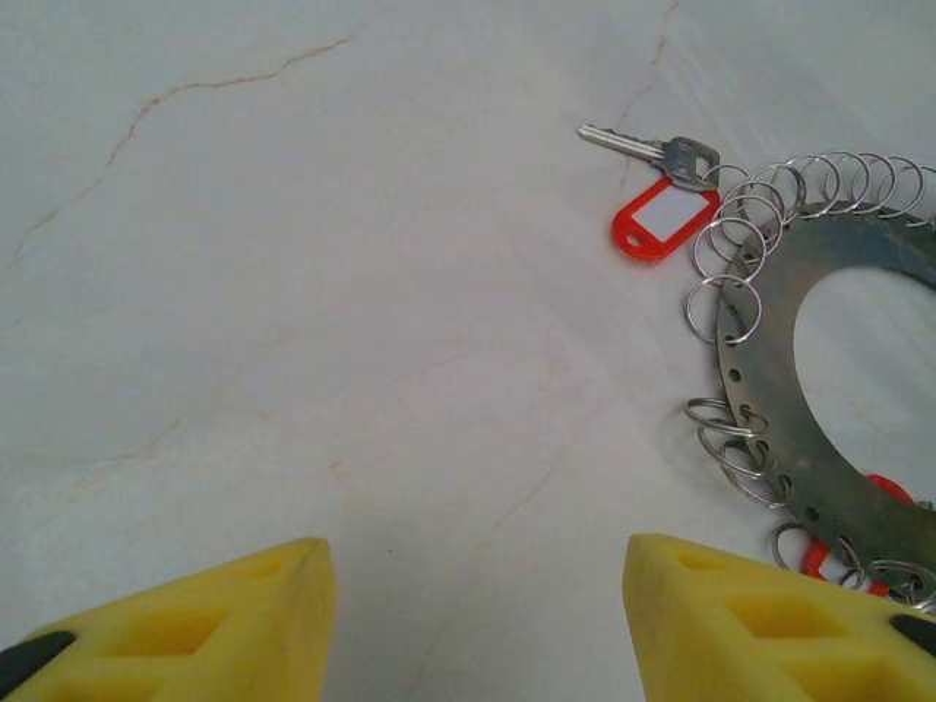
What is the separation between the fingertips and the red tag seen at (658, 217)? 14.7 cm
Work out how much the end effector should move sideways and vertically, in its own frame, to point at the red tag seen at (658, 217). right 6.3 cm, then up 2.8 cm
